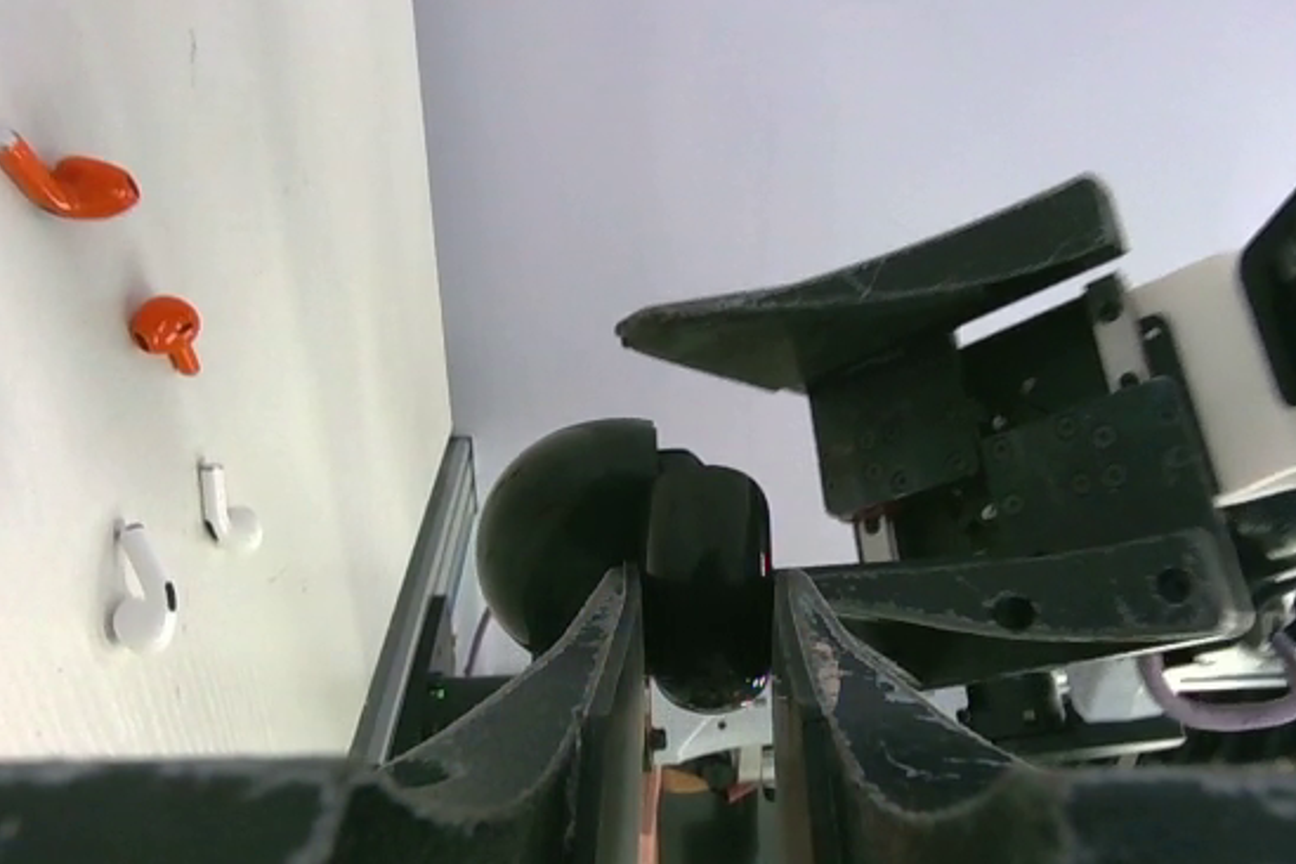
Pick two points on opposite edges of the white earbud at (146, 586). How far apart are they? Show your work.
Physical size ~ 2.6 cm
Endpoints: (140, 651), (151, 547)
Size in pixels = sqrt((151 - 140)**2 + (651 - 547)**2) = 105 px
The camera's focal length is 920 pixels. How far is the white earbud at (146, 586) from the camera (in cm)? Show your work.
Depth = focal length * physical size / size in pixels = 920 * 2.6 / 105 = 22.8 cm
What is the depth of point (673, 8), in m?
0.672
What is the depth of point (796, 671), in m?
0.099
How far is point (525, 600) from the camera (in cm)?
14.6
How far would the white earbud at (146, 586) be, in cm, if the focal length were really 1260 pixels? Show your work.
Depth = focal length * physical size / size in pixels = 1260 * 2.6 / 105 = 31.2 cm
